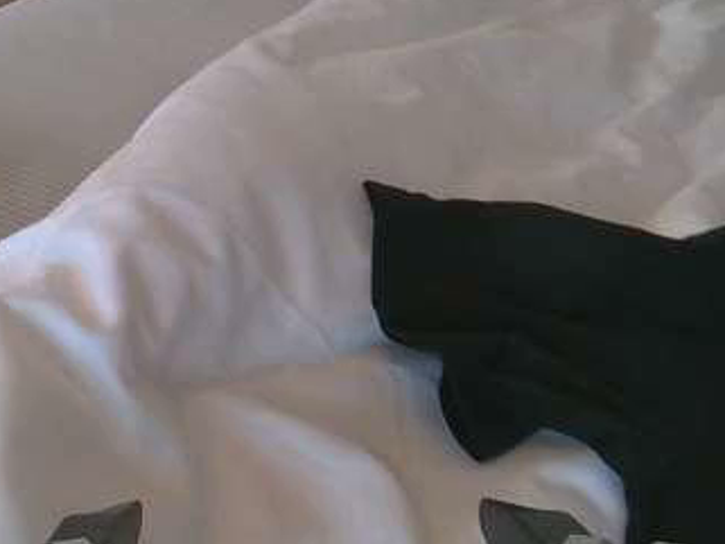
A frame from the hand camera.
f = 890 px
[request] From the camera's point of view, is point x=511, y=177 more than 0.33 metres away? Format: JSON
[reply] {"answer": true}
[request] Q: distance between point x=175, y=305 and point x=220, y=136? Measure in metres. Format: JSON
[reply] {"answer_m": 0.118}
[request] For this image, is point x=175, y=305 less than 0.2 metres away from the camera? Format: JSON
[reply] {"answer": false}
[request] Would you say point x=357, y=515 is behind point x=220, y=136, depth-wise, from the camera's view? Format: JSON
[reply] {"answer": false}
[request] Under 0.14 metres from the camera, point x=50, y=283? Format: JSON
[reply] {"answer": false}
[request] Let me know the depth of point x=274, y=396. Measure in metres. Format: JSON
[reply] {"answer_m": 0.305}
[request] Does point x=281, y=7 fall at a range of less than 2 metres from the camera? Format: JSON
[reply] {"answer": true}
